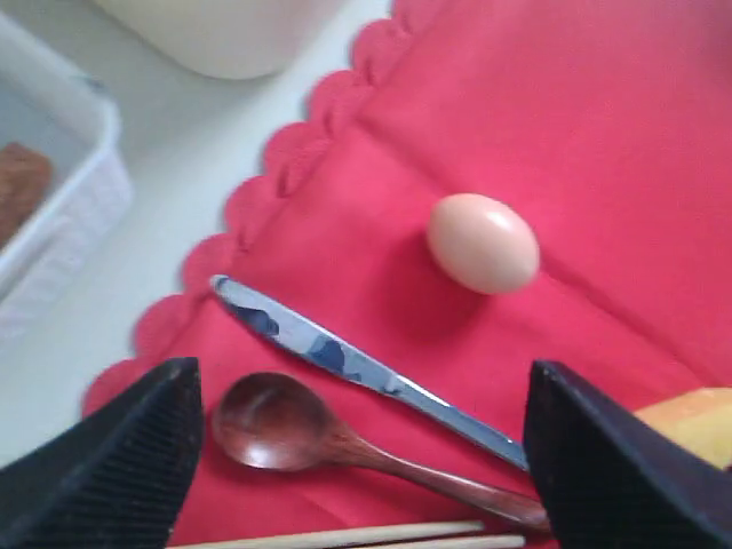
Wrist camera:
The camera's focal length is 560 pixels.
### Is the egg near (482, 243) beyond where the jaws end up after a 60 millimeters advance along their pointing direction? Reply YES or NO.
YES.

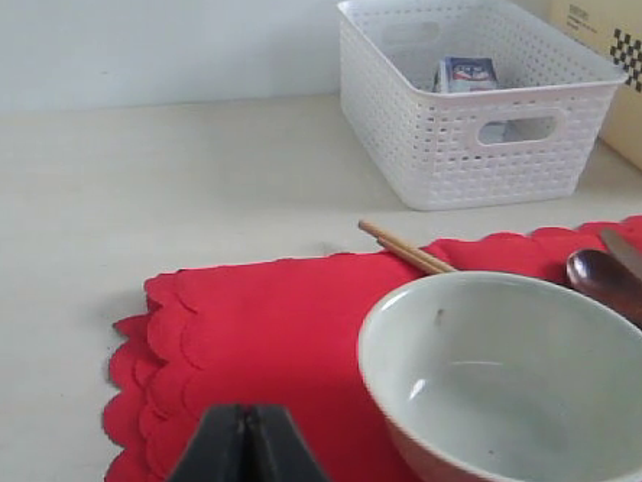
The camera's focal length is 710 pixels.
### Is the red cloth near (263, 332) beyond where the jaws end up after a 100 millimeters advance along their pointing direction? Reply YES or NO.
YES.

